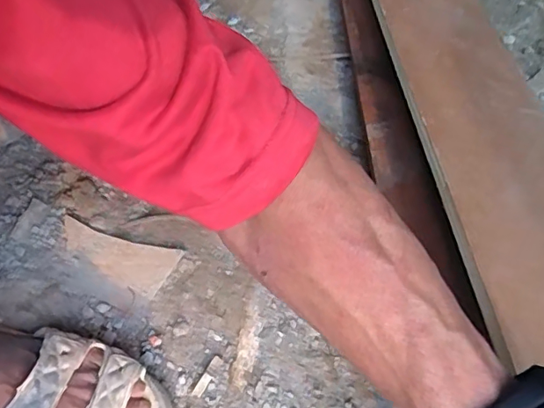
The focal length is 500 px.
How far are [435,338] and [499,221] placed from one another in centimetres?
26.6

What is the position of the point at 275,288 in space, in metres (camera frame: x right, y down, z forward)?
(0.002, 0.045, 0.264)

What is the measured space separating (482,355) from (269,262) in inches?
4.52

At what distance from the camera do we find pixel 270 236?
24.8 centimetres

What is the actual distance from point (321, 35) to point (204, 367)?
620mm

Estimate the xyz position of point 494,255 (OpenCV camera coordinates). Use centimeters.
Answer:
(19.0, 4.4, 42.7)

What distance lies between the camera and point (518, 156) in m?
0.595

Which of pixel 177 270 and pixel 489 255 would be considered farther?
pixel 177 270

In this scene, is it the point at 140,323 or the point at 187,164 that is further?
the point at 140,323

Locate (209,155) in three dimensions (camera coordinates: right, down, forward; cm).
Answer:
(-2.9, -2.2, 23.0)

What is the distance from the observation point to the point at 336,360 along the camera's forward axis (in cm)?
51.5

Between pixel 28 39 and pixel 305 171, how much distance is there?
0.407 ft

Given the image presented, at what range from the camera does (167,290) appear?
21.55 inches

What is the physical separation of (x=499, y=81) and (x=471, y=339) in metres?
0.557

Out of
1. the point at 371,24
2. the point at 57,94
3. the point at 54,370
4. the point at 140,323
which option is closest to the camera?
the point at 57,94

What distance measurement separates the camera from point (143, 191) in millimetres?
273

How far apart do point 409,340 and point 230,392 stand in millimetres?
289

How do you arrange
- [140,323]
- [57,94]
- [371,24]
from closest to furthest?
[57,94] < [140,323] < [371,24]

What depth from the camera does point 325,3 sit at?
3.045 feet

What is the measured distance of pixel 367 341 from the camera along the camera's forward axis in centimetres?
24.7

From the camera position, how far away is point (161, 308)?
1.770ft

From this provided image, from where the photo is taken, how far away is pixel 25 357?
438mm

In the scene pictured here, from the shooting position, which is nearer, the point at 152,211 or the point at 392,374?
the point at 392,374
